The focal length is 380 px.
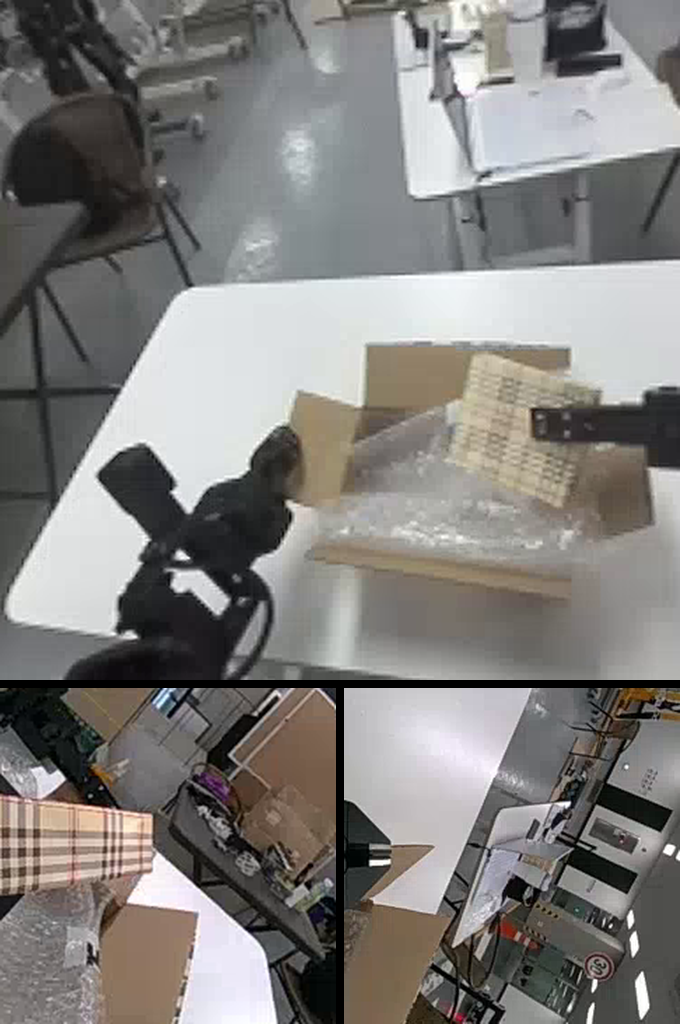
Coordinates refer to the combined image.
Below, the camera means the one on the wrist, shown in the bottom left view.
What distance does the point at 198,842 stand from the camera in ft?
4.292

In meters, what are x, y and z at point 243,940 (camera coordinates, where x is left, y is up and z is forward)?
(-0.159, -0.177, 0.802)

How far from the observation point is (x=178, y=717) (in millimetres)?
5661

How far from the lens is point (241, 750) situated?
319.1cm

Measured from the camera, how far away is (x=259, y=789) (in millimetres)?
3348

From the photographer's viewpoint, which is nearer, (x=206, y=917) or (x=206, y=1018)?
(x=206, y=1018)

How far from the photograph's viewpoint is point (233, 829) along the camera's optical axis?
1.648 meters

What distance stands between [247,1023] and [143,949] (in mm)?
364

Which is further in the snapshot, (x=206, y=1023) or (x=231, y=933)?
(x=231, y=933)

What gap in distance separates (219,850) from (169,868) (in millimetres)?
643

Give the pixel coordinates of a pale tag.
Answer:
(79, 947)

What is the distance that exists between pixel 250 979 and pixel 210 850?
2.252ft

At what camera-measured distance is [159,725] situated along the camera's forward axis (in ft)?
17.229

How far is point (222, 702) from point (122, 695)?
278.5cm

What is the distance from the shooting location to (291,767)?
3246 mm

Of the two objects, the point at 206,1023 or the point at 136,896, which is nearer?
the point at 206,1023

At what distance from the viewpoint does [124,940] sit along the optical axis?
0.324 m

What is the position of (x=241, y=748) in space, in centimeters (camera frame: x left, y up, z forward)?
(-62.6, 91.0, 318.8)
